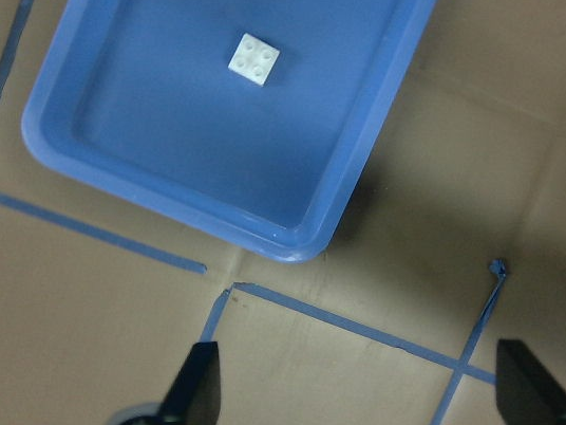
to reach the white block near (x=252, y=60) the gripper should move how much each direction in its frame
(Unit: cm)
left by 7.2, up by 12.6, forward by 27.0
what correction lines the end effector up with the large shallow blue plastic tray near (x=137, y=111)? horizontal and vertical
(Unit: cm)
left by 17.1, up by 8.3
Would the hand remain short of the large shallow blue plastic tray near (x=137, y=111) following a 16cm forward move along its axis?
yes
